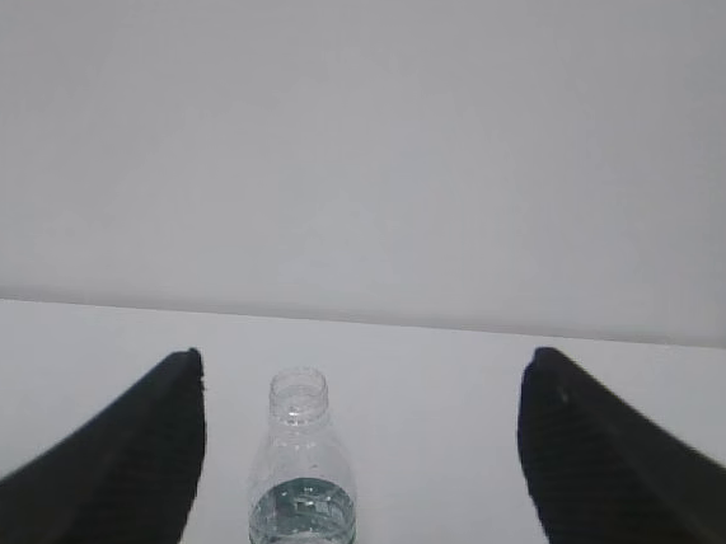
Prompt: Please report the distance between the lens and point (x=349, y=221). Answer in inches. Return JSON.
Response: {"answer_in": 24.0}

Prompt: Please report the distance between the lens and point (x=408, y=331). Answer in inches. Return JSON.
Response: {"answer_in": 25.4}

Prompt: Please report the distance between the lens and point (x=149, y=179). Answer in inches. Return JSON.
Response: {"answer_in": 23.8}

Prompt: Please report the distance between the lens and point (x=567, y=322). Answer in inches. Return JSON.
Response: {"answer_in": 25.6}

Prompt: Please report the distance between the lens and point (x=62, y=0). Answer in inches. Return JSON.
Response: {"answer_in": 20.3}

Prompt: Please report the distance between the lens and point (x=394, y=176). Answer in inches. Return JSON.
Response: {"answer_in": 22.8}

